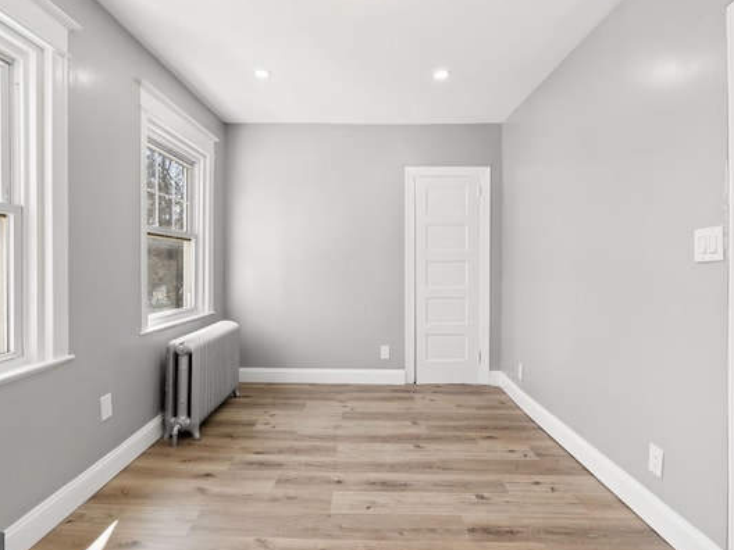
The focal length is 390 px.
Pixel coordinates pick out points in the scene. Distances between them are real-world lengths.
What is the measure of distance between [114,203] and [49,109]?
57cm

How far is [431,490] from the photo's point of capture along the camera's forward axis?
2058 mm

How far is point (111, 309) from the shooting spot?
2.10m

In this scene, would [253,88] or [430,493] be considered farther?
[253,88]

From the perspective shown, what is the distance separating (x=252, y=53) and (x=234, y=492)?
2.55 meters

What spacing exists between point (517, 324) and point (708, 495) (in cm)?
192

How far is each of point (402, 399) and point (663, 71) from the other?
2763mm

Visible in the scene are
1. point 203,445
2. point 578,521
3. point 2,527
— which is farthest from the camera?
point 203,445

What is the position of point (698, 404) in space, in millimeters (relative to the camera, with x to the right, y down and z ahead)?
(1282, 502, 1579)

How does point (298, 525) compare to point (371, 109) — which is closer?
point (298, 525)

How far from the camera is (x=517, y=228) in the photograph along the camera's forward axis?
3384 mm

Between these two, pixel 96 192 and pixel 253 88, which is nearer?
pixel 96 192

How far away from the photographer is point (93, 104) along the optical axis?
1.93 metres

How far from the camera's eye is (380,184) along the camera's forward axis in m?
3.74

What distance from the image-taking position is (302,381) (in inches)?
149

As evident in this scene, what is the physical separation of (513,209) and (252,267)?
246 centimetres

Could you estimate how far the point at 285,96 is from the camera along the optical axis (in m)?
3.07

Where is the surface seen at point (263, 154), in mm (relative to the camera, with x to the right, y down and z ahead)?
(-999, -1156, 3703)

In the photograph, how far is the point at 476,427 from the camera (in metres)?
2.88

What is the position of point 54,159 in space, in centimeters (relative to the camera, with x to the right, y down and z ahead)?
(-138, -51, 167)

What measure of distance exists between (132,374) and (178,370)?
0.29 metres

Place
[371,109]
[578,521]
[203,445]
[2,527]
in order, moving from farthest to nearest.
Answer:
[371,109]
[203,445]
[578,521]
[2,527]

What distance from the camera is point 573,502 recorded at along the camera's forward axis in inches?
78.2
